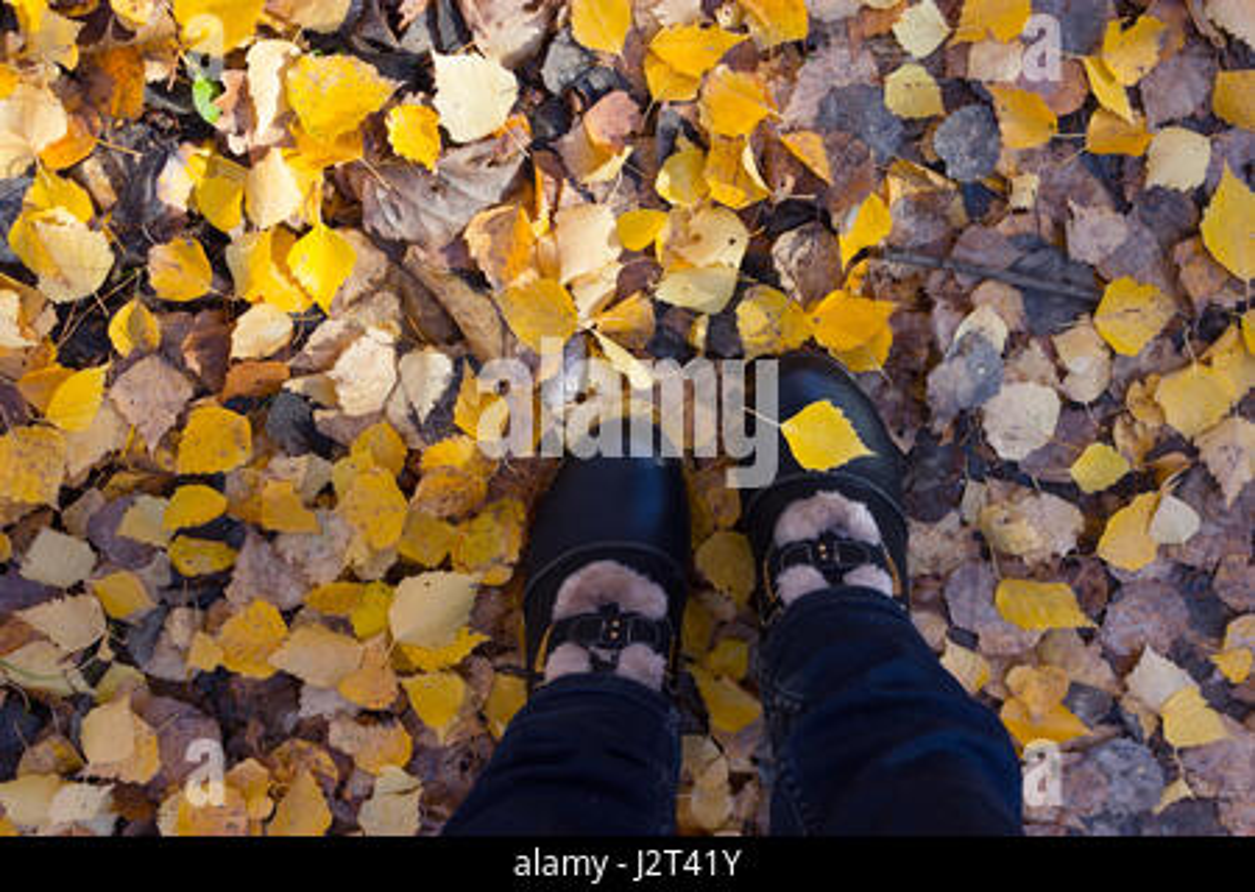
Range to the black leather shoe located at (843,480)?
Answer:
approx. 821 mm
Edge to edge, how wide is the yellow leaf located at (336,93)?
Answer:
approx. 47 mm
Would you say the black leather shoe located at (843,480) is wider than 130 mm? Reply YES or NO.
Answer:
NO
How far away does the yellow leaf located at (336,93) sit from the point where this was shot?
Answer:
approx. 775 mm
